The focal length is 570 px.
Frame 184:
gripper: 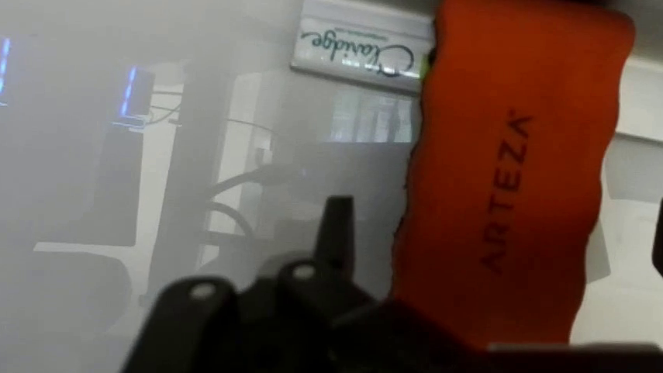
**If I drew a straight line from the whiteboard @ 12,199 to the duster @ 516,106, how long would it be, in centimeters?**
17.1

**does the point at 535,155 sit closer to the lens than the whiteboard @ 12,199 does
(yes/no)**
yes

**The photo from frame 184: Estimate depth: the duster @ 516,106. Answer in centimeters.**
14.3

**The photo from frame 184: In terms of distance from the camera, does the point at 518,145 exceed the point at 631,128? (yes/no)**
no

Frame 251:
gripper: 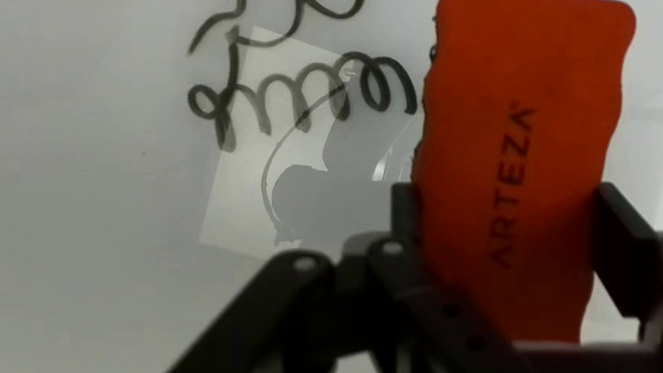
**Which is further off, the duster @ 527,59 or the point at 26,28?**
point at 26,28

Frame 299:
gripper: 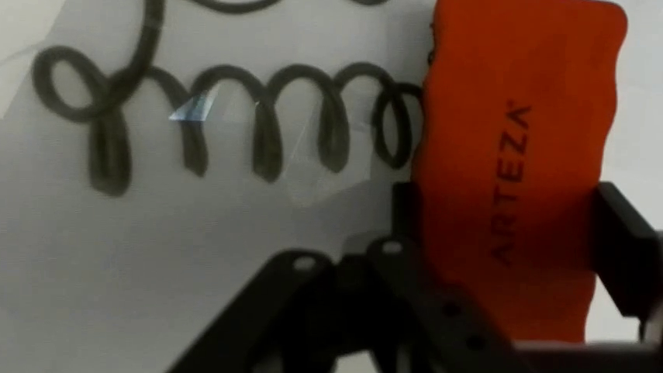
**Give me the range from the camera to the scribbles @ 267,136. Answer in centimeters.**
17.4

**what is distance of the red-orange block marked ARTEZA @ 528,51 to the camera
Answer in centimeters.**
14.9

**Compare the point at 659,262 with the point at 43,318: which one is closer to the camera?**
point at 659,262

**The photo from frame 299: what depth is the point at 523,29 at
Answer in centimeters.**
14.9

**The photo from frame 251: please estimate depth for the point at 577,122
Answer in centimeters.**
14.5

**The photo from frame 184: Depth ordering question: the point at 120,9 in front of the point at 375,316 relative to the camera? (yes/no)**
no

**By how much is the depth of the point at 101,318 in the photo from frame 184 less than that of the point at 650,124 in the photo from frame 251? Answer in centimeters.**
5.5

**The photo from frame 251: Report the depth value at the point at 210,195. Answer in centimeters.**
30.6

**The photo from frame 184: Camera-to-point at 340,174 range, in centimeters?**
20.1

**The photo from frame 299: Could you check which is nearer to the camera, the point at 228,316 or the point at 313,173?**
point at 228,316

